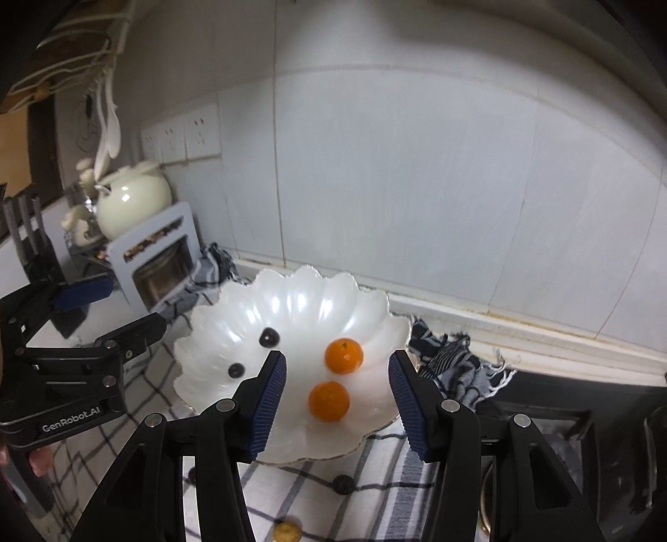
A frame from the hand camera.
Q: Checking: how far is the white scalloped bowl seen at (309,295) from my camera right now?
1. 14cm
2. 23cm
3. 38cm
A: 3.
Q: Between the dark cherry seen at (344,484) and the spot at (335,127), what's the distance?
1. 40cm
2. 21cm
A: 1.
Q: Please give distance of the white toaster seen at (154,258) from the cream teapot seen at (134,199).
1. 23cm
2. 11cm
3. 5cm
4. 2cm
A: 2.
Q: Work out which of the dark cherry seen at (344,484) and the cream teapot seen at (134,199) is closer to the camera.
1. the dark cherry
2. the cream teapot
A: 1.
